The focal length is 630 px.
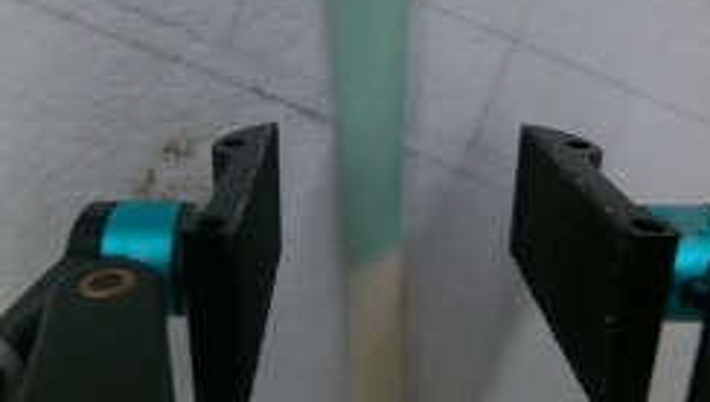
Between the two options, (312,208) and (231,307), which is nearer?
(231,307)

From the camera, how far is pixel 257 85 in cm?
11.0

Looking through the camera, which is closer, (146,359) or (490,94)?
(146,359)

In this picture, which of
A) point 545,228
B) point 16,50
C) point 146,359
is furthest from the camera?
point 16,50

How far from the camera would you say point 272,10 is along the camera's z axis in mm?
107

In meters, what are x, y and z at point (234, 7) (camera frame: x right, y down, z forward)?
(-0.021, -0.034, 0.106)

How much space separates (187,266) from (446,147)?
5.9 cm

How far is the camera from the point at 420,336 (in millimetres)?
120

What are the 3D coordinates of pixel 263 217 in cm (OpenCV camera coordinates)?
(-1.2, 0.2, 8.2)

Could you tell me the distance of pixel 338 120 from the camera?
0.111 m

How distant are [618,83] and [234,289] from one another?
0.079 metres

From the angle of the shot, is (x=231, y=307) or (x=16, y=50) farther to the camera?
(x=16, y=50)

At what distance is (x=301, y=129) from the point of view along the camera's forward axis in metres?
0.111

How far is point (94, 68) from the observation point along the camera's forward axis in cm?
10.8

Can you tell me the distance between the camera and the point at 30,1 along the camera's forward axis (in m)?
0.106

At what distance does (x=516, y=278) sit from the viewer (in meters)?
0.118

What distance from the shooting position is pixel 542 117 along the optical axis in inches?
4.41

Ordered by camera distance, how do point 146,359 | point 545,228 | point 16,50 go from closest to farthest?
point 146,359
point 545,228
point 16,50

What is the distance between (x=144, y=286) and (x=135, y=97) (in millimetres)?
54

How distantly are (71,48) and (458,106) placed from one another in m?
0.069

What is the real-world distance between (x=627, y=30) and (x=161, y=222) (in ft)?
0.279

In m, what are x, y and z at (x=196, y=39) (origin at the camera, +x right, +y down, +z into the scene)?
(-0.028, -0.028, 0.107)
